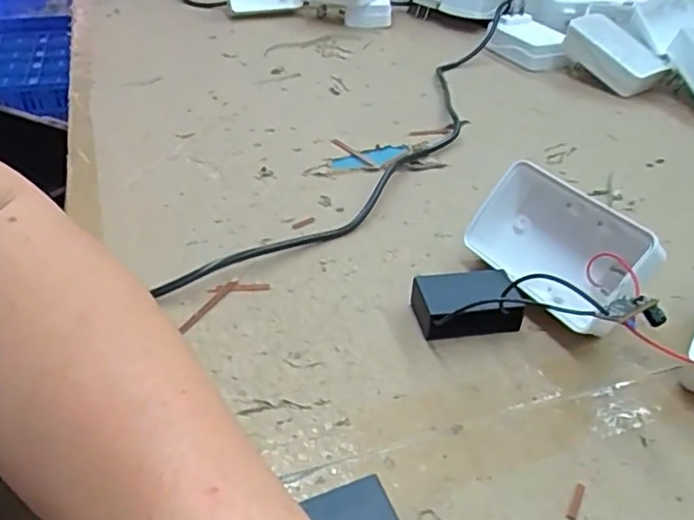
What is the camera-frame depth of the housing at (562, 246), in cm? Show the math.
Edge pixels: (493, 188), (631, 295)
Real size across the line of sight ≈ 9.0 cm
Size in the image = √((631 - 493)² + (295 - 188)²) = 175 px
Focal length ≈ 620 px
Depth = focal length · real size / size in the image = 620 · 9.0 / 175 = 31.9 cm
